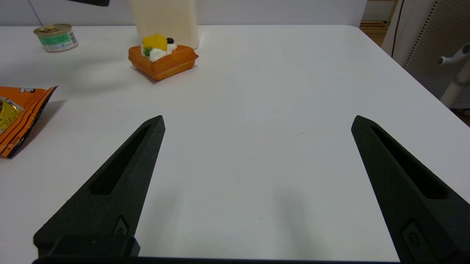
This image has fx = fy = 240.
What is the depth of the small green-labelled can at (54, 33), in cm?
49.7
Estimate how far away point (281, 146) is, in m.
0.276
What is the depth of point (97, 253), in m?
0.062
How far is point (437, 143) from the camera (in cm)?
27.9
